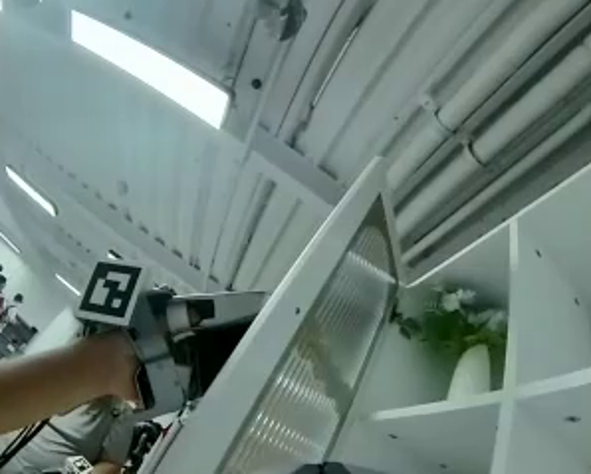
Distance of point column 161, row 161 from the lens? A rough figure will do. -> about 2.38 meters
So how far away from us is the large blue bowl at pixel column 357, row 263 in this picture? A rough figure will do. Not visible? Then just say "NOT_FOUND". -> NOT_FOUND
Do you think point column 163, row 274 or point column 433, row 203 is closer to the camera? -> point column 433, row 203
